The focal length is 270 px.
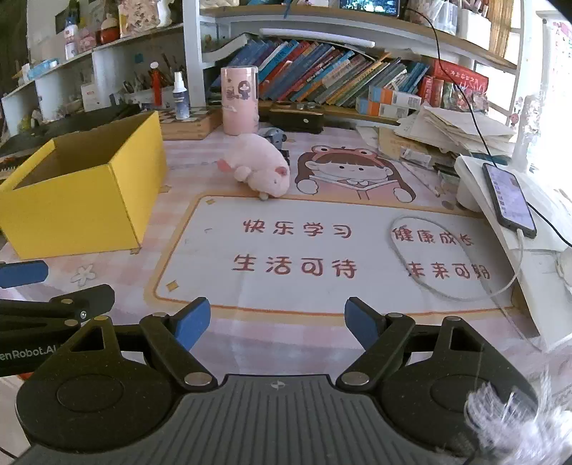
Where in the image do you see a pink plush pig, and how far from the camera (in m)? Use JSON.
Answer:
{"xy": [256, 165], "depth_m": 0.350}

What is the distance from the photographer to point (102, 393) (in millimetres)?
43

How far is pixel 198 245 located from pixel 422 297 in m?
0.26

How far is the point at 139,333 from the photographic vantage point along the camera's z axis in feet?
0.25

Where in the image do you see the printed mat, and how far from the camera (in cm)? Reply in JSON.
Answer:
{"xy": [322, 250], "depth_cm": 30.6}

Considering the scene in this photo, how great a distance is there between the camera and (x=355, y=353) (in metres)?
0.21

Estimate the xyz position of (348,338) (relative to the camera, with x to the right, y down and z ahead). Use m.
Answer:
(0.065, 0.091, 0.222)

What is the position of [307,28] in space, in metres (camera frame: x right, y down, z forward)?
(0.092, -0.630, 0.620)

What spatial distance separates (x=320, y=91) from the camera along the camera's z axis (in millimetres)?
676

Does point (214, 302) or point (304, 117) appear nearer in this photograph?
point (214, 302)

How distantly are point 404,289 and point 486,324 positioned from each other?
0.371 feet

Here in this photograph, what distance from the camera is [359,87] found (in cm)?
64.1

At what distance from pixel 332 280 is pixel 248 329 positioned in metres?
0.10

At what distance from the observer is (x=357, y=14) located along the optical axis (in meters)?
0.46

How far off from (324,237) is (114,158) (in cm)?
25.8

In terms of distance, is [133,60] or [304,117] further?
[133,60]

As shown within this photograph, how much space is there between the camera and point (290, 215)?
35.5 centimetres

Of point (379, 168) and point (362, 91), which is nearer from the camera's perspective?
point (379, 168)

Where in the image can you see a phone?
[508, 200]

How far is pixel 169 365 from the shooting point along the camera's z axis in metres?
0.06
